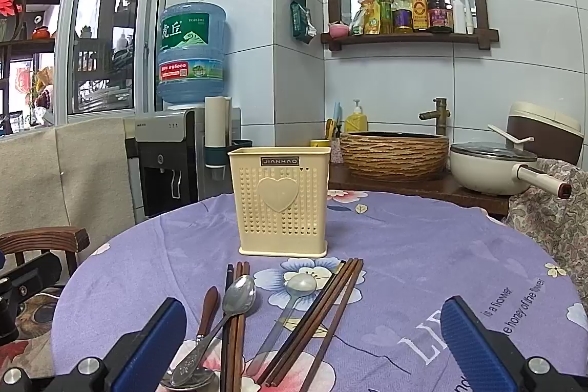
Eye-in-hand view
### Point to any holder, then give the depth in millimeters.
x=280, y=205, 441 millimeters

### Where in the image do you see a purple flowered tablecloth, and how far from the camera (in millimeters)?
x=415, y=246, 467 millimeters

